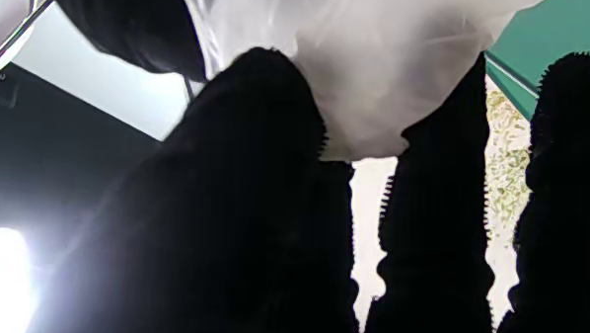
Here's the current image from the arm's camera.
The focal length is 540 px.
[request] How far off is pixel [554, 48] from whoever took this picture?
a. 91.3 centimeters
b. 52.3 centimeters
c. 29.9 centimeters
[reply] c.
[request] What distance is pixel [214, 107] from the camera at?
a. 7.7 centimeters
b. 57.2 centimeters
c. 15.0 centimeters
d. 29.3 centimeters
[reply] a.
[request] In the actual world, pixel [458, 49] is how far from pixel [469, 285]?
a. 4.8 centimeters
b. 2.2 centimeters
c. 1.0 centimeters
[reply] a.
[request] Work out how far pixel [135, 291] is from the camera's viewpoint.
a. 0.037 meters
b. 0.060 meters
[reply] b.
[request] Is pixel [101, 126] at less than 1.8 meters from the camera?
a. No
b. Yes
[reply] a.
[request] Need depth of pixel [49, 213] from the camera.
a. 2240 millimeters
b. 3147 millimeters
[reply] b.
